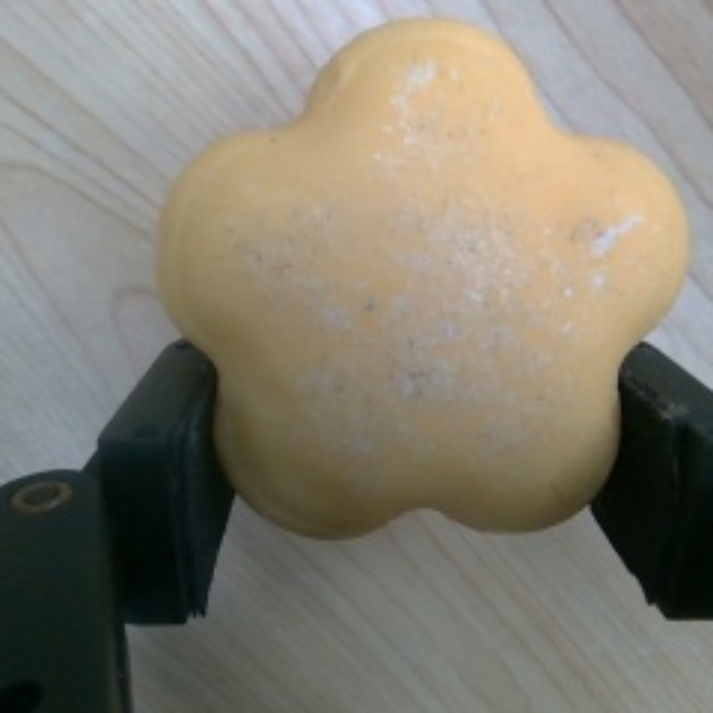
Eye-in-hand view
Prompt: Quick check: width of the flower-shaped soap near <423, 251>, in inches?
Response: 2.3in.

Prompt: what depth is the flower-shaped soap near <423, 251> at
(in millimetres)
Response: 69mm.

